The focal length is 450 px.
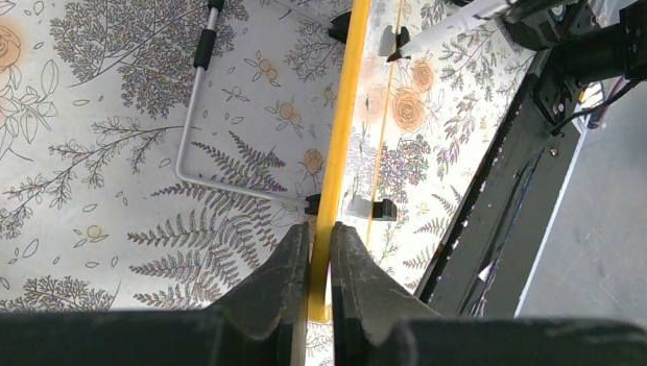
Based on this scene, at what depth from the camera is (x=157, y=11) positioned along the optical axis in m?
0.294

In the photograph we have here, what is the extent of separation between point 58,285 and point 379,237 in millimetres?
238

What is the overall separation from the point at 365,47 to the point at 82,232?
202 mm

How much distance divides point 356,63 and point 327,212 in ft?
0.165

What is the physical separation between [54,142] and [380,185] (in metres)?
0.245

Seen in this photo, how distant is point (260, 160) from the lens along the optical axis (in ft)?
1.080

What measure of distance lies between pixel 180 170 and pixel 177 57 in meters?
0.076

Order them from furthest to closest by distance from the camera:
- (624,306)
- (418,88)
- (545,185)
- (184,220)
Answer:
(624,306) > (545,185) > (418,88) > (184,220)

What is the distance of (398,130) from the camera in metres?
0.407

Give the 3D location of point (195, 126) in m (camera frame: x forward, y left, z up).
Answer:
(0.304, 0.086, 0.038)

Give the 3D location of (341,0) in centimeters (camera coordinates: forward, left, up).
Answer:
(38.0, -1.6, 15.5)

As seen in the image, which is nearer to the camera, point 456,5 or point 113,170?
point 113,170

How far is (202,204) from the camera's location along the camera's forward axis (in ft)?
0.997

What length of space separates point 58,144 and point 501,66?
0.443 metres

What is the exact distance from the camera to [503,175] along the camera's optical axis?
1.604ft

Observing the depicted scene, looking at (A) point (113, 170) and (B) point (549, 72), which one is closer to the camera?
(A) point (113, 170)

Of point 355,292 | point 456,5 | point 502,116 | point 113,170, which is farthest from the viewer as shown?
point 502,116

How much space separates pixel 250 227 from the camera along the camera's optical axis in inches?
12.68

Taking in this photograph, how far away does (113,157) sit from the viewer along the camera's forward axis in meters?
0.275

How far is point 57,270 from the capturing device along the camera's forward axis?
25.6 cm

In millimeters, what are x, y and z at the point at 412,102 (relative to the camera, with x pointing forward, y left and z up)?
(419, -84, 75)

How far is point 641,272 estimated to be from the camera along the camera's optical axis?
0.670 m

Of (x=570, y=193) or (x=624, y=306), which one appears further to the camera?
(x=624, y=306)
